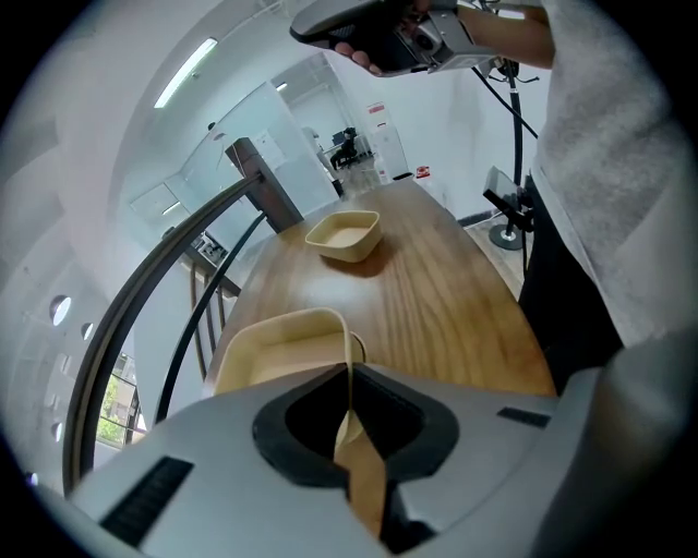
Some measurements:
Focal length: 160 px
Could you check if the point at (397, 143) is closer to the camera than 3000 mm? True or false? true
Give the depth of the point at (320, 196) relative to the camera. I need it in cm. It's about 295.3 cm away.
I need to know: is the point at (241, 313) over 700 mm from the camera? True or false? false
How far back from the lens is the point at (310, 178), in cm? Approximately 267.6 cm.
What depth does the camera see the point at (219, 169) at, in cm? It's 232.0 cm away.
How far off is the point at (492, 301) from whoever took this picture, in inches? The camera is 6.3 in from the point at (492, 301).
